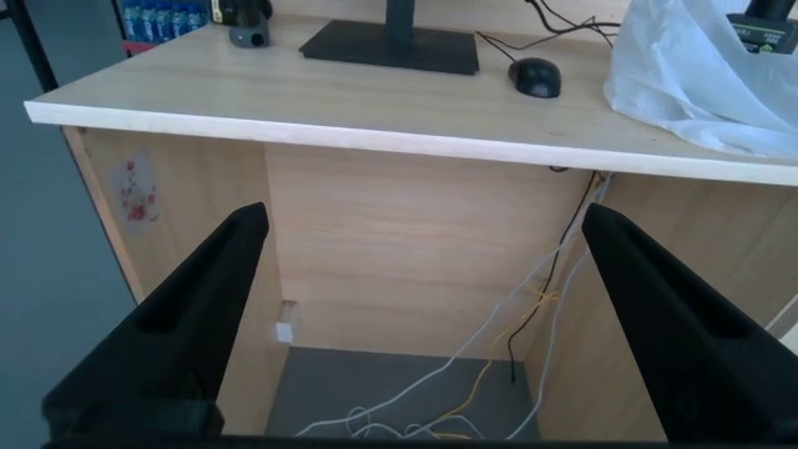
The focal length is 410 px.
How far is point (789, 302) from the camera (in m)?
0.464
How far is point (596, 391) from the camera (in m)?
0.818
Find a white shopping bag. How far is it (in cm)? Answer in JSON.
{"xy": [700, 87], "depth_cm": 35.9}
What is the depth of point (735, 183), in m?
0.532
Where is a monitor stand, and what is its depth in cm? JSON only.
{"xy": [392, 44], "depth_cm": 53.6}
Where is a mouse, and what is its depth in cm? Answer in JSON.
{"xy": [533, 72], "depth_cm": 44.1}
